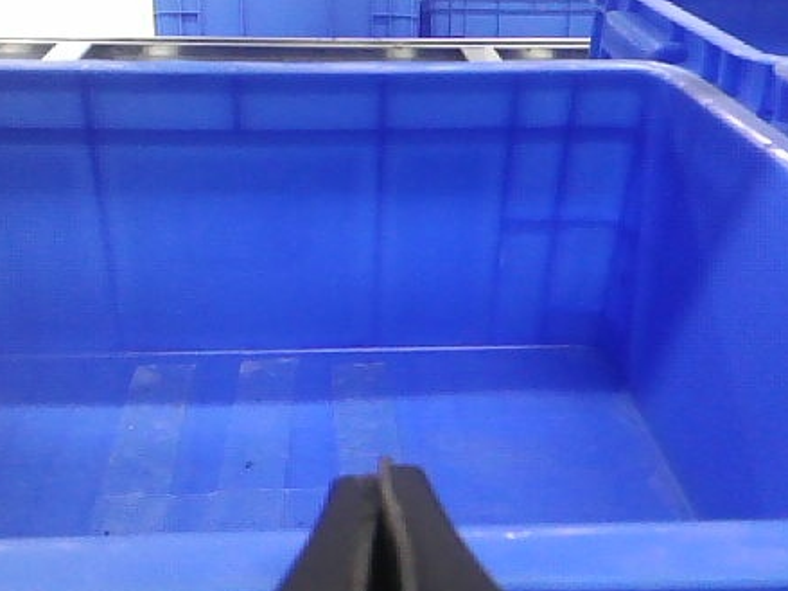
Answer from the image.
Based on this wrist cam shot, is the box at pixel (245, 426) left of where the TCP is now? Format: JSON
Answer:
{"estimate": true}
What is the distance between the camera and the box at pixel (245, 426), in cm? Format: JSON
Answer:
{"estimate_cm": 43.6}
